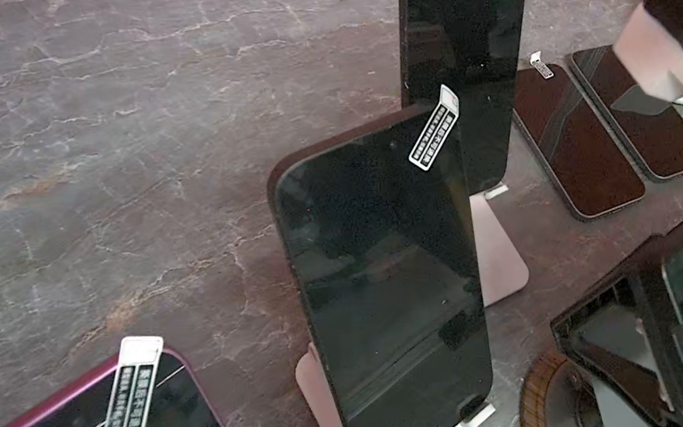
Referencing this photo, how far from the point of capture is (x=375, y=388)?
21.9 centimetres

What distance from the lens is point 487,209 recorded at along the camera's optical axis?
0.360 meters

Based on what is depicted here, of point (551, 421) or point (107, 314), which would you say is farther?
point (107, 314)

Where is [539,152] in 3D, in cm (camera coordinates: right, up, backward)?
(15.5, 4.5, -39.2)

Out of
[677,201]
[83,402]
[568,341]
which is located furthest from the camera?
[677,201]

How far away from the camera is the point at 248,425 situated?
301mm

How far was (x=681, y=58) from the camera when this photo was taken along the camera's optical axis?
148 millimetres

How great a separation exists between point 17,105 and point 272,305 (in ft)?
0.711

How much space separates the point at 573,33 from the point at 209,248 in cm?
37.9

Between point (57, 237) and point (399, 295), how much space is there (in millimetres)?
235

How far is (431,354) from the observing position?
22.6cm

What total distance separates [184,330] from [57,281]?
0.074 meters

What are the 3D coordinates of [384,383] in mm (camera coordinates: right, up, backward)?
(19, -63, -219)

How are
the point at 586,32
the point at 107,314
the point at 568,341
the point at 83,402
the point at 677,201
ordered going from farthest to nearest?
the point at 586,32 → the point at 677,201 → the point at 107,314 → the point at 568,341 → the point at 83,402

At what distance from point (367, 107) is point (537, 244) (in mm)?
167

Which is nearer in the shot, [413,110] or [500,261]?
[413,110]

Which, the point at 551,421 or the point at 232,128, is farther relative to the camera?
the point at 232,128

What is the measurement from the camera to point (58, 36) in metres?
0.451

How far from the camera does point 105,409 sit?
17.7 cm

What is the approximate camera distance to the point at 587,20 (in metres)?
0.496

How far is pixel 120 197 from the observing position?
376mm

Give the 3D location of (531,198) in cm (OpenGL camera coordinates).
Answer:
(14.2, 1.0, -37.5)

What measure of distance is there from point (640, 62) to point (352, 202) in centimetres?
11.1
